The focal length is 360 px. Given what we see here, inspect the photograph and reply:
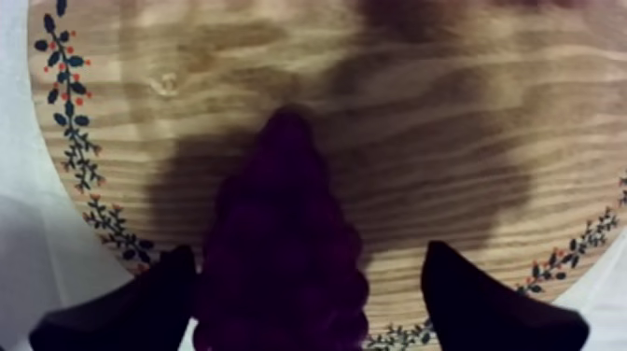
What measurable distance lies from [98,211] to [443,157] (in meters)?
0.146

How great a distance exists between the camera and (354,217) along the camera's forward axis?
0.471ft

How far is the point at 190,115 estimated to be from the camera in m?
0.126

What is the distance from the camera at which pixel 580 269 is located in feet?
0.488

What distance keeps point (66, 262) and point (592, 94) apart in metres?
0.271

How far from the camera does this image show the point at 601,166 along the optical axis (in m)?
0.131

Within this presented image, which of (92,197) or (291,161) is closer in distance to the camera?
(291,161)

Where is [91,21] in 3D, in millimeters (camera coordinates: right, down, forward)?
(-88, -59, 107)

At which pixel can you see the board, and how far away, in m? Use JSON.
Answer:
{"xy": [439, 122], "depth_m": 0.129}

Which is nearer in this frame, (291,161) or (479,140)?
(291,161)

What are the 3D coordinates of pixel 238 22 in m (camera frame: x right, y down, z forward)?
(-0.029, -0.053, 0.115)

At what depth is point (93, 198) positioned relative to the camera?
13.3 cm

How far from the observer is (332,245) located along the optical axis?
10.5 cm

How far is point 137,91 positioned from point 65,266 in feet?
0.384

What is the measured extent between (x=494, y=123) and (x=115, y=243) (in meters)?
0.168

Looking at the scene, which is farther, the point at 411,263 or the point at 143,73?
the point at 411,263

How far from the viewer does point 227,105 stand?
0.414ft

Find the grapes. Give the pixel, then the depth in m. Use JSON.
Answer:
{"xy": [280, 244], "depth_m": 0.100}

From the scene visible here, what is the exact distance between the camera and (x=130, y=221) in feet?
0.455
